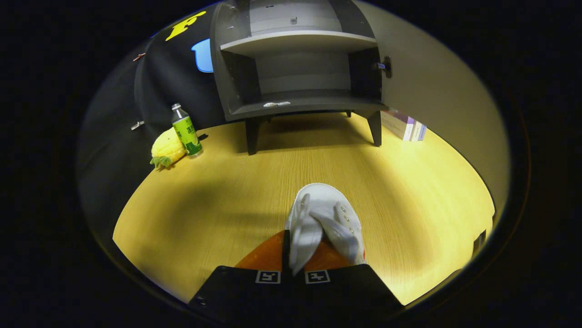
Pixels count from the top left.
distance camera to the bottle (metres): 0.346
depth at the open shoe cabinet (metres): 0.422
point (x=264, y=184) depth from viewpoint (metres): 0.277
